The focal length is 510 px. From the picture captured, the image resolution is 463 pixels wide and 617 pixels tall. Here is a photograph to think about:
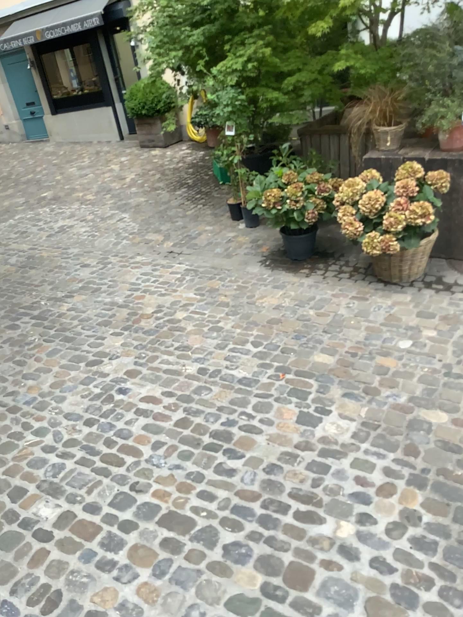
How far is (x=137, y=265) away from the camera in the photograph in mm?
4432

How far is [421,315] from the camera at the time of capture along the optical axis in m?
3.07

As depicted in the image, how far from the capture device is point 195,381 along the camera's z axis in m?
2.75

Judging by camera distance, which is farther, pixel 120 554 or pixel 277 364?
pixel 277 364

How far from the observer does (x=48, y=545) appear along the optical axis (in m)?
1.91

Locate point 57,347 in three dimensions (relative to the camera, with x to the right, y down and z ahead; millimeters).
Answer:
(-1120, 251, 3296)

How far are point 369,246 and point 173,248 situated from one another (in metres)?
2.03

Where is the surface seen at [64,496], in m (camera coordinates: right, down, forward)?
(-0.68, 0.78, 2.11)

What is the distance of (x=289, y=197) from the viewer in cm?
384

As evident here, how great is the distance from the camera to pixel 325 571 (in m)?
1.66

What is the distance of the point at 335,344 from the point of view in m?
2.88

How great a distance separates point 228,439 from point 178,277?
2.02 m

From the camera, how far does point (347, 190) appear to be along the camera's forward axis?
3.40 m

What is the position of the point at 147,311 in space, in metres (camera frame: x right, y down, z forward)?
(-0.59, 0.02, 3.59)

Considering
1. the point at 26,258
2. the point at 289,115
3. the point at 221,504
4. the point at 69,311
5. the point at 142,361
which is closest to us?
the point at 221,504

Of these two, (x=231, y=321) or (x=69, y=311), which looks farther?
(x=69, y=311)

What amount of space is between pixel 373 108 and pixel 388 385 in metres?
2.26

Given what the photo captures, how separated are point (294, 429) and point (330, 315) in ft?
3.53

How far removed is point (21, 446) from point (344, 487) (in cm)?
152

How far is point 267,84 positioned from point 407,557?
4.09 meters

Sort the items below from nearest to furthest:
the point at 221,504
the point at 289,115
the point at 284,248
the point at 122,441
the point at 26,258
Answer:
the point at 221,504
the point at 122,441
the point at 284,248
the point at 289,115
the point at 26,258

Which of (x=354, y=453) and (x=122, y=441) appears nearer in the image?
(x=354, y=453)

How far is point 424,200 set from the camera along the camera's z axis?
11.1 feet
